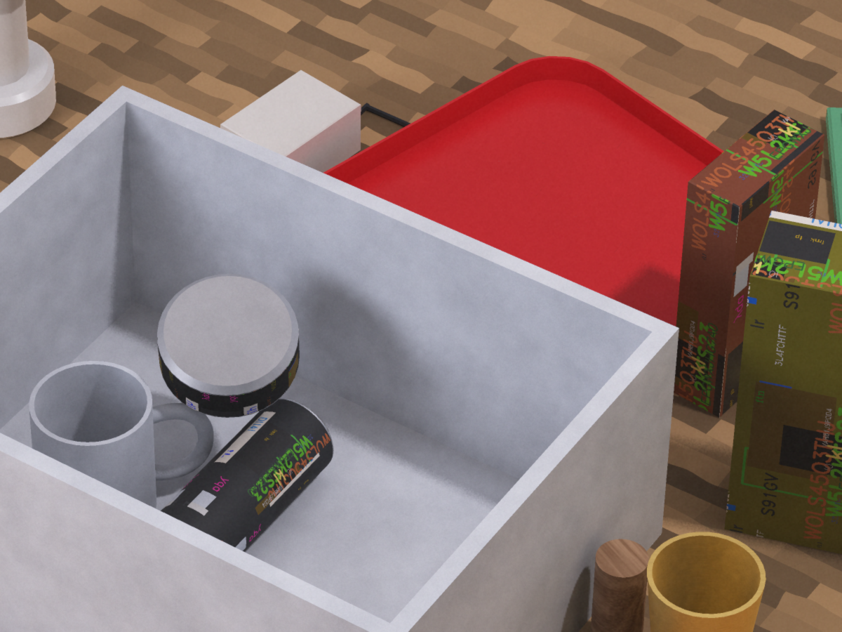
In this picture, how far from the camera is the mug at <110, 427>, in metres? Roughly is fine. 2.3 metres
Is the camera more than 5 metres away from the box at <731, 247>? (yes/no) no
The box at <731, 247> and the can at <228, 345>: distance, in metres? Roughly is fine. 0.3 metres
please estimate depth for the can at <228, 345>
Report lengths in metres. Roughly is fine. 2.3 metres
Depth to the spot at <748, 389>, please. Report lengths in metres. Roughly is fine. 2.2 metres
How far away does the spot at <116, 604> sit from the point where this was shot, in metres? Roughly is fine. 2.1 metres
depth of the spot at <263, 443>
Report lengths in metres. Roughly is fine. 2.3 metres
